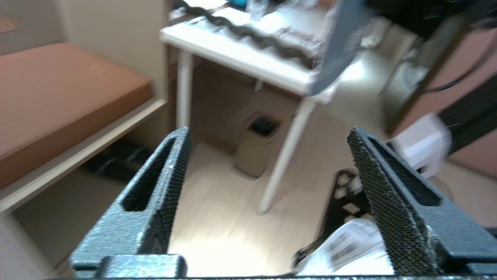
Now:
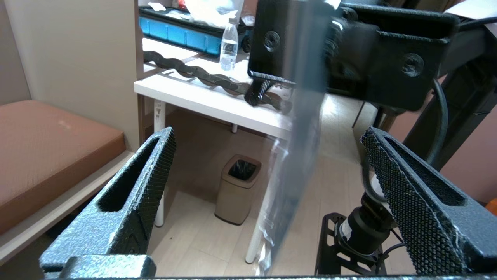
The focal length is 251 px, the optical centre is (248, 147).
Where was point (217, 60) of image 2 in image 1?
[245, 11]
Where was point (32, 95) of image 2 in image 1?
[67, 37]
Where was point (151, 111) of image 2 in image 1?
[176, 60]
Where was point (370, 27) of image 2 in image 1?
out of view
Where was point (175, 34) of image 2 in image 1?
out of view
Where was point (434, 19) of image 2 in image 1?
moved
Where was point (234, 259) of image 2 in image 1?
[248, 209]
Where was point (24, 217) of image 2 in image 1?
[65, 150]
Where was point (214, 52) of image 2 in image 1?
[241, 2]
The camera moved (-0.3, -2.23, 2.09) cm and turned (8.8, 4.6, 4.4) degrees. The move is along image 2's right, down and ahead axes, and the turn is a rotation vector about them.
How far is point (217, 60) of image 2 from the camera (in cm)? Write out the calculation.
Match in image 1: (245, 11)
Lens distortion: small
Without the rotation = (245, 11) rotated by (-8.8, -4.6, -4.4) degrees = (217, 58)
Shift in y = 58 - 60 = -2 px, too small to triangulate
Estimated depth ≈ 110.9 cm
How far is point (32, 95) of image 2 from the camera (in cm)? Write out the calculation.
Match in image 1: (67, 37)
Lens distortion: small
Without the rotation = (67, 37) rotated by (-8.8, -4.6, -4.4) degrees = (38, 90)
Shift in x = 38 - 32 = 6 px, too small to triangulate
Estimated depth ≈ 97.1 cm
